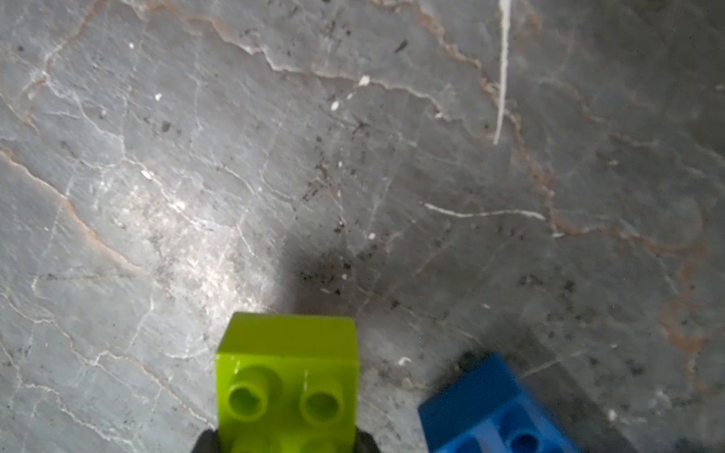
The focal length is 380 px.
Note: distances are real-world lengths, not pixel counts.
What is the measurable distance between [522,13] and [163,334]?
0.450 feet

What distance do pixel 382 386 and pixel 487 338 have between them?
3.6cm

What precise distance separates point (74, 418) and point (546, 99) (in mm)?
187

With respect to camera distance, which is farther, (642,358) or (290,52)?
(642,358)

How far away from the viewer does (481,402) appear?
0.382 feet

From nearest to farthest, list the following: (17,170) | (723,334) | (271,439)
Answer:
1. (271,439)
2. (17,170)
3. (723,334)

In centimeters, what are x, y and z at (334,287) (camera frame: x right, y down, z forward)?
(-1.0, 1.8, 12.0)

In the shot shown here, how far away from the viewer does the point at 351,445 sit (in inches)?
3.37

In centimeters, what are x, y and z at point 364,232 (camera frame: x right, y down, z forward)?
(-0.1, 0.2, 11.6)

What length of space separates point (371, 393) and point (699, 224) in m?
0.10

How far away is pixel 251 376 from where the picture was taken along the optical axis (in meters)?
0.08

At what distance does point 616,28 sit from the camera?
0.350 ft

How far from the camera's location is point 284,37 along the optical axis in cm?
10.1

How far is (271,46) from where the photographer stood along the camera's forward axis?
0.333 feet

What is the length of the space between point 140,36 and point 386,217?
3.34 inches

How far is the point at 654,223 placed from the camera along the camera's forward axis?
0.12 metres

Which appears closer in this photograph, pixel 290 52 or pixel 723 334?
pixel 290 52

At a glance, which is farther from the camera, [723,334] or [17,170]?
[723,334]

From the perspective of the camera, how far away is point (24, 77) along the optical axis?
98 mm

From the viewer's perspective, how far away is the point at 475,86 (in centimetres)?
10.8

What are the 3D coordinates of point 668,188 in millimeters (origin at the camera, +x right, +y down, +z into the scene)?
(79, -9, 118)

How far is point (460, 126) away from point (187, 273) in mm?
92

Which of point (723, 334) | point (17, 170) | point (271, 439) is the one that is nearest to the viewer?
point (271, 439)
